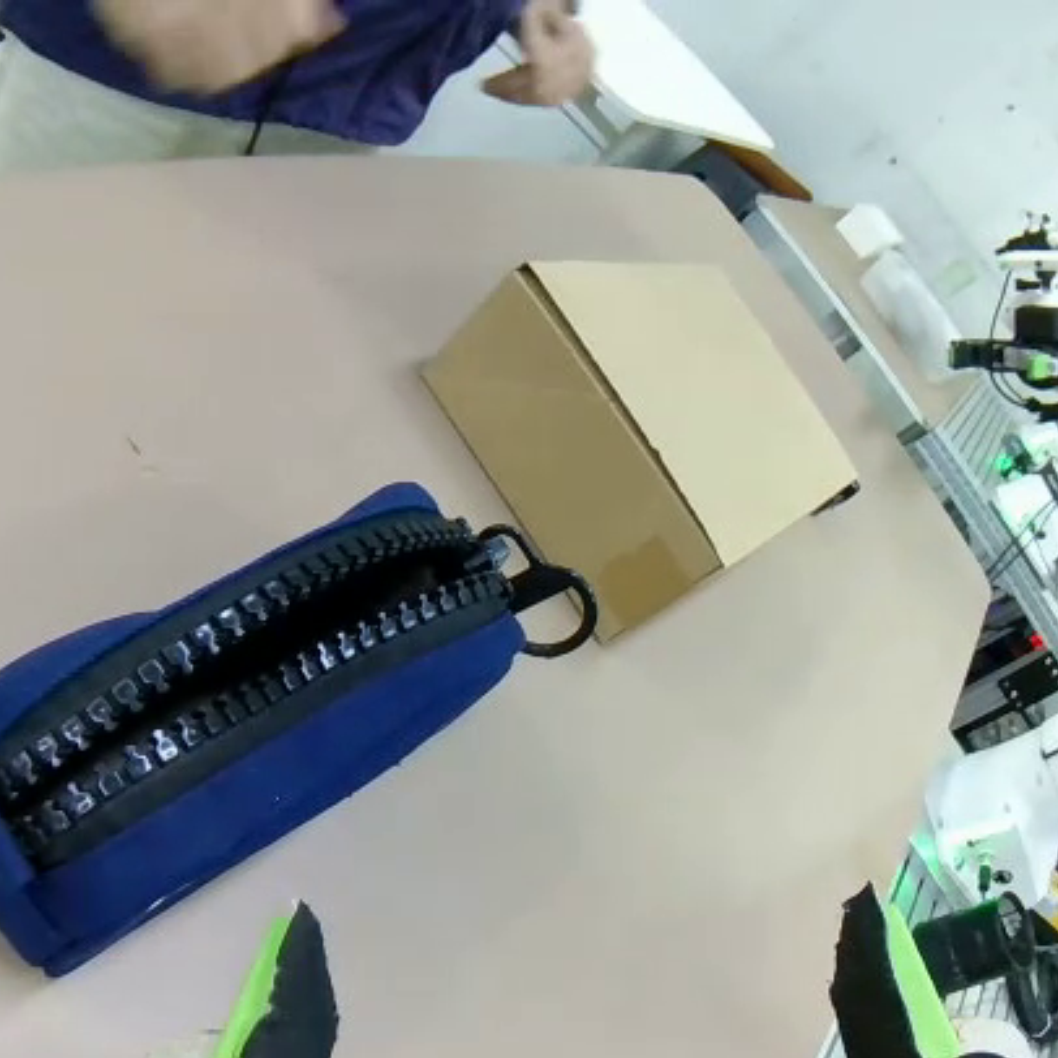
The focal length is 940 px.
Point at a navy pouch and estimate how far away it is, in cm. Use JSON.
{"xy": [147, 749], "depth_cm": 22.6}
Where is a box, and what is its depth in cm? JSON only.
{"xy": [621, 397], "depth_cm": 44.1}
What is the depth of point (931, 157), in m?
2.729
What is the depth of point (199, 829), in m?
0.225
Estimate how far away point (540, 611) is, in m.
0.475
